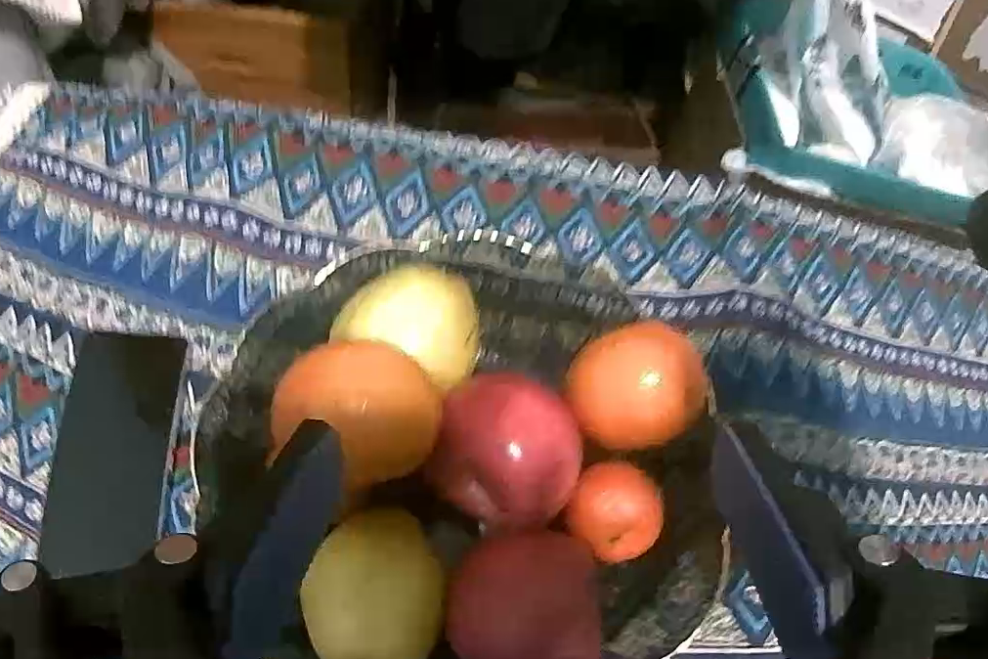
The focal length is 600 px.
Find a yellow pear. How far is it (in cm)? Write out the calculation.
Position in the image: (422, 309)
Opposite edges: (356, 291), (480, 347)
Size in the image = √((480 − 356)² + (347 − 291)²) = 136 px
Real size ≈ 6.3 cm
Distance = focal length × real size / size in the image = 600 × 6.3 / 136 = 27.8 cm
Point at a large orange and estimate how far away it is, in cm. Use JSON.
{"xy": [354, 402], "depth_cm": 20.2}
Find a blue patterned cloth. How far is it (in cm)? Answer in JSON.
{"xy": [920, 391], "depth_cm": 35.3}
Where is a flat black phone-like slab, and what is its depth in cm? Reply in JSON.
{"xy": [112, 449], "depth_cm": 24.8}
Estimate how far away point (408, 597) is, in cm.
19.9
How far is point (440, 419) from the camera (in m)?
0.242
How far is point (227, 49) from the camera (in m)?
0.734
